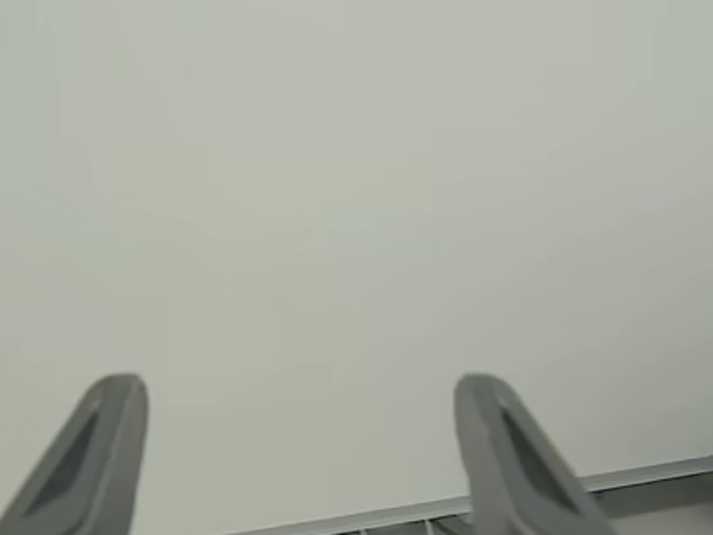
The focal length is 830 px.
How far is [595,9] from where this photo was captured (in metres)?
0.653

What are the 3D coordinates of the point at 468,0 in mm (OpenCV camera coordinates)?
(80, -193, 626)

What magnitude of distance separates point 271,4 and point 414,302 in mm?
263

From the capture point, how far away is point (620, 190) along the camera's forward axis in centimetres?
71.5

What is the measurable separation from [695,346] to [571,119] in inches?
10.74

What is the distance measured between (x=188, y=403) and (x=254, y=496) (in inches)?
4.60

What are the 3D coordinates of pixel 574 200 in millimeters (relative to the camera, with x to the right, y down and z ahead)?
(181, -55, 707)

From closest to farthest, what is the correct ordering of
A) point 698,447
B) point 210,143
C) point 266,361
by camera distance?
point 210,143 → point 266,361 → point 698,447

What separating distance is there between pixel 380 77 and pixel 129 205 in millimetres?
208

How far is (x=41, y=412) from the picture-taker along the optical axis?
65.1cm

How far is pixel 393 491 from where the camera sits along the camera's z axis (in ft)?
2.521

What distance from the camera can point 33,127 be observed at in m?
0.578

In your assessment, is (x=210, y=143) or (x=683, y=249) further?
(x=683, y=249)

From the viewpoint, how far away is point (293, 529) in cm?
75.5

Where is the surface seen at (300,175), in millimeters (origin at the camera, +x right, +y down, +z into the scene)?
(-43, -69, 638)

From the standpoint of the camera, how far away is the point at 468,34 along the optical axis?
2.078ft

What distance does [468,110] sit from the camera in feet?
2.148

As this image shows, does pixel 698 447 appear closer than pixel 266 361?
No

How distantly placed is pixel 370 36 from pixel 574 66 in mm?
167

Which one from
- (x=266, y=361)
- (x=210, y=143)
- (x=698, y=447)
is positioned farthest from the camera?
(x=698, y=447)

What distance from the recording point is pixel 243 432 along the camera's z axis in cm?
70.4

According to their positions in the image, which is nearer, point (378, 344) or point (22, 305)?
point (22, 305)

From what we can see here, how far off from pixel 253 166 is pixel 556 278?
0.284 meters
